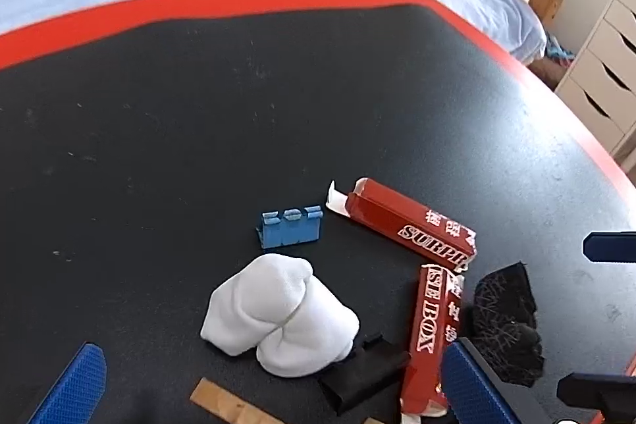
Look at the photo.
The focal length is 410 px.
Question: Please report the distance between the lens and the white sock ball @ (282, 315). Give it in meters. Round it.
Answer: Its depth is about 0.16 m.

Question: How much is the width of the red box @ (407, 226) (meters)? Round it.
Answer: roughly 0.03 m

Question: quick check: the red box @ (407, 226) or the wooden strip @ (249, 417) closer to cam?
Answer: The wooden strip is in front.

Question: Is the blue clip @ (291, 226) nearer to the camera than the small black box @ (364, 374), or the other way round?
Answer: It's the small black box.

